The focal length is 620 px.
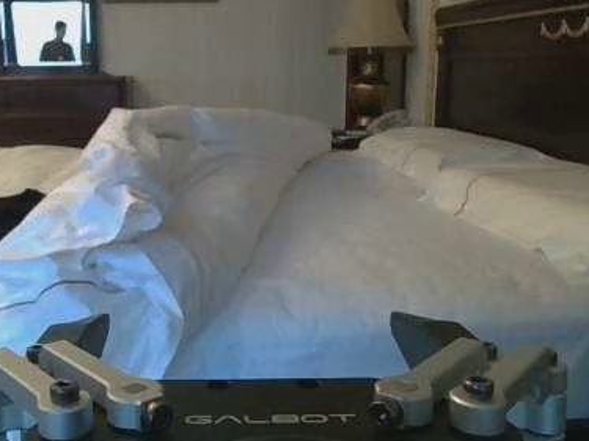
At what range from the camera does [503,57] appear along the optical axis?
2.286 m

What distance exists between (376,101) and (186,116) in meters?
1.980

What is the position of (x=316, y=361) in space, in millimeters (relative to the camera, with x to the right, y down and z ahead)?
(31, 217, 980)

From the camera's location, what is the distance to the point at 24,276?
2.522ft

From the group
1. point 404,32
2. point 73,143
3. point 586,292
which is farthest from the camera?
point 73,143

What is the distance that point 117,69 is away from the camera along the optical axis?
416.3 cm

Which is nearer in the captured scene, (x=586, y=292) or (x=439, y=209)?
(x=586, y=292)

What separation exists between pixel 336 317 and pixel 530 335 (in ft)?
0.984

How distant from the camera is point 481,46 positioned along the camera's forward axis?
2435mm

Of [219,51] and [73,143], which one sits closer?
[73,143]

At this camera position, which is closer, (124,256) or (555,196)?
(124,256)

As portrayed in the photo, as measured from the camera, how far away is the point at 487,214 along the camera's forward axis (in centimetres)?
148.3

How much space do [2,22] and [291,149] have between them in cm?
302.5

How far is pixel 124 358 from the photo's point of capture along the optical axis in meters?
0.792

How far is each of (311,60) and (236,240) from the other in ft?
11.483

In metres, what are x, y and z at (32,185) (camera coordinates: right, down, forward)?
(-0.714, -0.093, 1.611)

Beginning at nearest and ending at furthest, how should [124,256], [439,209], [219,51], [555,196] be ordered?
[124,256]
[555,196]
[439,209]
[219,51]

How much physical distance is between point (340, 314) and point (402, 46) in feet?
7.742

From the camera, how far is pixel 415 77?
125.77 inches

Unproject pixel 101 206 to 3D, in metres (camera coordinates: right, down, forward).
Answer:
(-0.252, -0.018, 0.785)

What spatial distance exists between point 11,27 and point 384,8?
2526mm

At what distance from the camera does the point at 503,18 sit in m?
2.252

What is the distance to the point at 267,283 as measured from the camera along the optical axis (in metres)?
1.074
